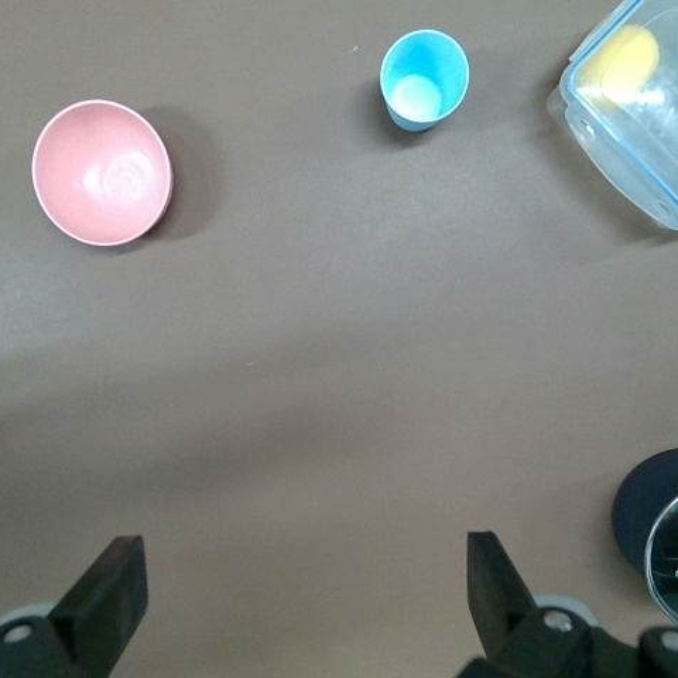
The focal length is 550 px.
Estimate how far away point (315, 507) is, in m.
0.619
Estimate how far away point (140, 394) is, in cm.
60.7
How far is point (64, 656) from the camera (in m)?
0.093
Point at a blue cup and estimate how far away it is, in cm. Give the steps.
Position in the image: (424, 74)
Edge pixels: (404, 37), (444, 118)
Span in the image = sqrt((444 - 404)^2 + (118 - 37)^2) = 90 px
Physical span ≈ 8.1 cm
Distance = focal length * physical span / span in the image = 550 * 8.1 / 90 = 49.5 cm
